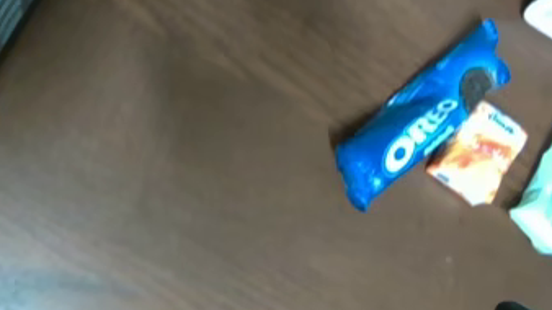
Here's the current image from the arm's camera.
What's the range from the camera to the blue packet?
411 mm
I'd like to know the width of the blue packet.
54 mm
